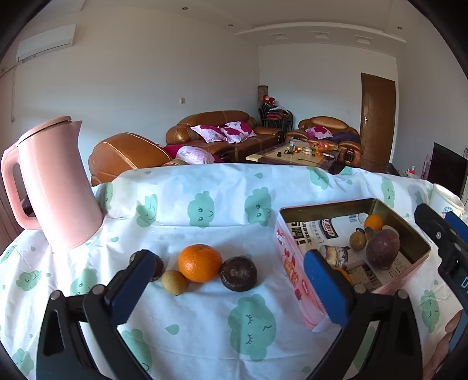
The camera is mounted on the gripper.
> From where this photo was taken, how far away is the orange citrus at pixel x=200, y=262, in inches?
approx. 6.7 inches
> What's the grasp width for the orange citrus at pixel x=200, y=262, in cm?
approx. 4.5 centimeters
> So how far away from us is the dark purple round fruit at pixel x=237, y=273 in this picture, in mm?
approx. 167 millimeters
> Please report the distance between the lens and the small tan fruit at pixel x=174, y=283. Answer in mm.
approx. 161 millimeters
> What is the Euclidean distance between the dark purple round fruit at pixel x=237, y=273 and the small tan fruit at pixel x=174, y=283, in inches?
approx. 2.5 inches
